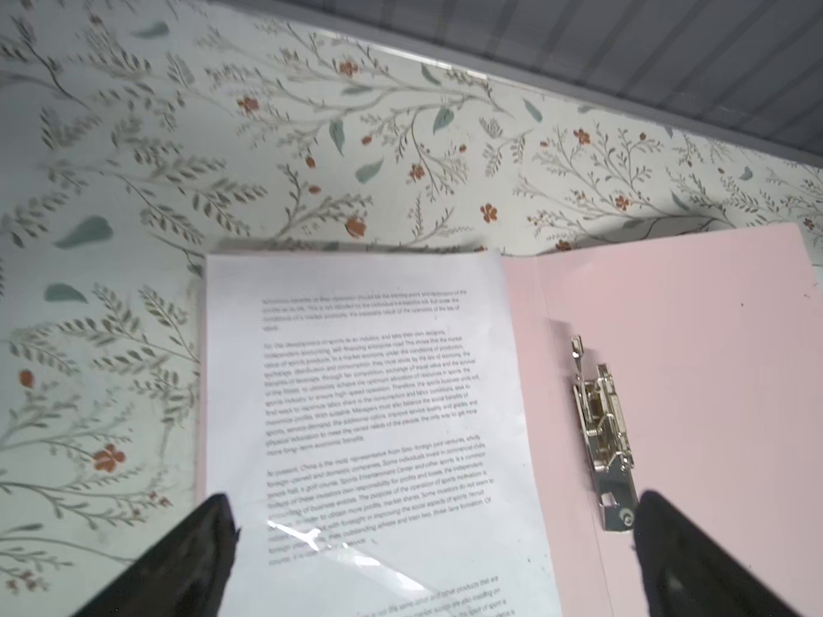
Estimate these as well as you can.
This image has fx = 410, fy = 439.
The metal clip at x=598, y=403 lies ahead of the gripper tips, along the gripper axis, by 17.7 centimeters.
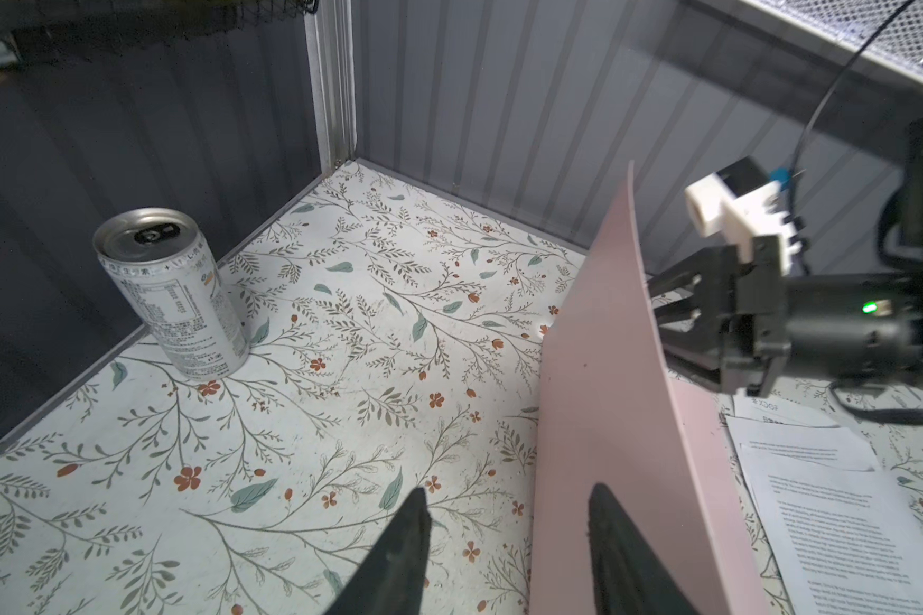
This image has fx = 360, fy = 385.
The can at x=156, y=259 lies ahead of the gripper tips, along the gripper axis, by 16.3 centimeters.
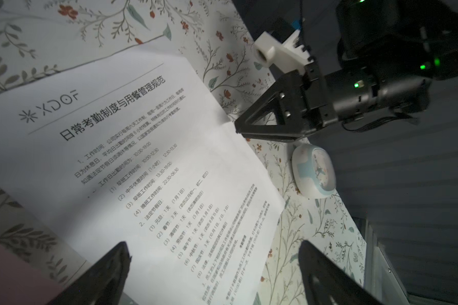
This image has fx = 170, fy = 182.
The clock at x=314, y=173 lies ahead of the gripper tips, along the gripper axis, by 19.1 centimeters.
